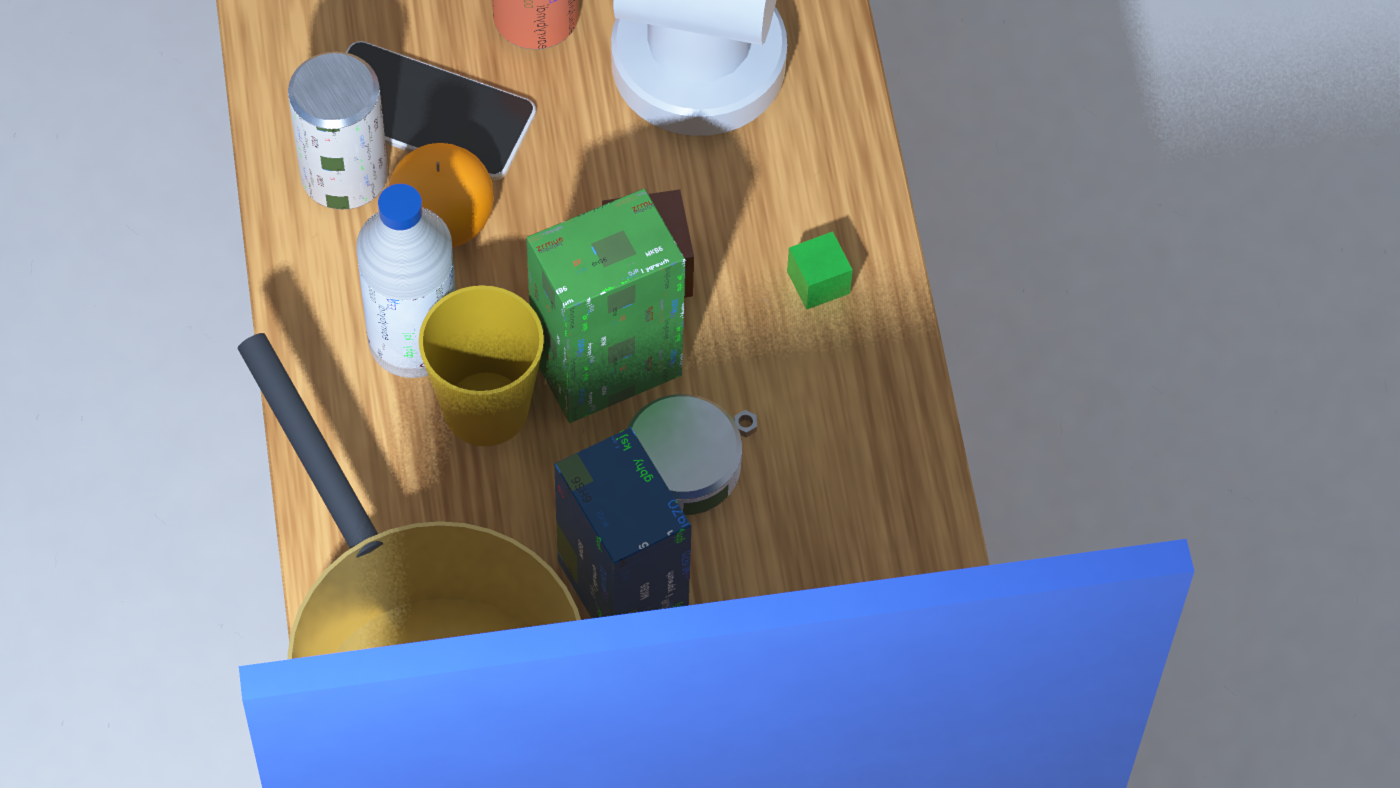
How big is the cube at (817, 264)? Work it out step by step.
Physical size ≈ 4.7 cm
Edge pixels: (808, 240), (830, 300)
Size in pixels = √((830 - 808)² + (300 - 240)²) = 64 px
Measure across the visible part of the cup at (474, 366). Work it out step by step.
Physical size ≈ 11.5 cm
Edge pixels: (459, 437), (493, 286)
Size in pixels = √((493 - 459)² + (437 - 286)²) = 155 px
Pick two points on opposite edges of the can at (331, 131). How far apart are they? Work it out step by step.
Physical size ≈ 6.5 cm
Edge pixels: (294, 137), (382, 124)
Size in pixels = √((382 - 294)² + (137 - 124)²) = 89 px
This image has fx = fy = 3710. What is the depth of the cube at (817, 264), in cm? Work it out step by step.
Distance = focal length × physical size / size in pixels = 3710 × 4.7 / 64 = 272.5 cm
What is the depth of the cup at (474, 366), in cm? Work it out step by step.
Distance = focal length × physical size / size in pixels = 3710 × 11.5 / 155 = 275.3 cm
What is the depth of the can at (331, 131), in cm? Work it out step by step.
Distance = focal length × physical size / size in pixels = 3710 × 6.5 / 89 = 271.0 cm
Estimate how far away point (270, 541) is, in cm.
331.2
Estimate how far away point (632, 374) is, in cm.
267.5
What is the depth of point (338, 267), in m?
2.753
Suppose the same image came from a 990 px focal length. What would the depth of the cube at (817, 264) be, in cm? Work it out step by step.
Distance = focal length × physical size / size in pixels = 990 × 4.7 / 64 = 72.7 cm
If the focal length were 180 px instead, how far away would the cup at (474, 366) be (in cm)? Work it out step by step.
Distance = focal length × physical size / size in pixels = 180 × 11.5 / 155 = 13.4 cm
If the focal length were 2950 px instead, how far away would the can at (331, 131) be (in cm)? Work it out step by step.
Distance = focal length × physical size / size in pixels = 2950 × 6.5 / 89 = 215.4 cm
